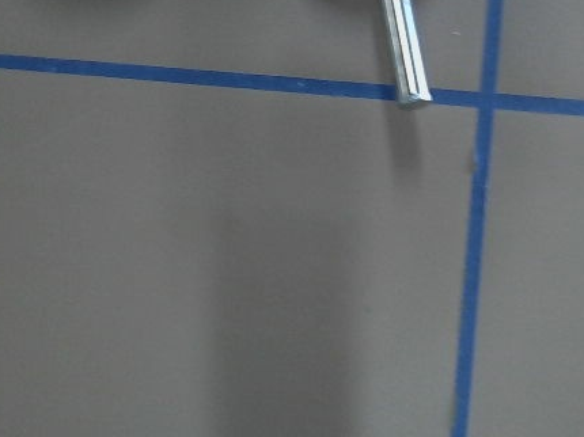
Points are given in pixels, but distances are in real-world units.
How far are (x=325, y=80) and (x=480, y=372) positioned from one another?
0.21 m

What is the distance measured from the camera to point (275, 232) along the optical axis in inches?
16.00

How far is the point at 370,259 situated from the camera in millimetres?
397

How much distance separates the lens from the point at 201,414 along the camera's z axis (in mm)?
416

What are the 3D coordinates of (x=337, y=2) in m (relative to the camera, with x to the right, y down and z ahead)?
(0.029, -0.140, 0.397)

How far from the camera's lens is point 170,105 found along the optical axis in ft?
1.37

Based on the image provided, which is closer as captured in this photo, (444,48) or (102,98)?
(444,48)

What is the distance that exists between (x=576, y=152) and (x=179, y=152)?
0.25 meters

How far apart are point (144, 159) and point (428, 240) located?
0.631ft

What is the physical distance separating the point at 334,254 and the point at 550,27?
0.20 metres

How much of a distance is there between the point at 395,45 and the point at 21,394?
332 millimetres

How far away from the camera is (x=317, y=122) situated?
0.40 m

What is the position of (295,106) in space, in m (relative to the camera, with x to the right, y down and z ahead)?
(0.002, -0.073, 0.403)

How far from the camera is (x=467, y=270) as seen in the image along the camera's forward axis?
1.268ft

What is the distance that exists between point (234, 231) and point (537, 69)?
0.712 feet

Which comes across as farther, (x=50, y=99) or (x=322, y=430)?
(x=50, y=99)

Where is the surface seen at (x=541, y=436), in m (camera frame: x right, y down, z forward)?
(0.151, 0.132, 0.381)

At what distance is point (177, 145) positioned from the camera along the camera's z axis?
41.6 cm

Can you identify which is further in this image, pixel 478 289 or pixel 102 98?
pixel 102 98

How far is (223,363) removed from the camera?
1.357 ft

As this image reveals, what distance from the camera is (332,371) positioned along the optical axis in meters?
0.40
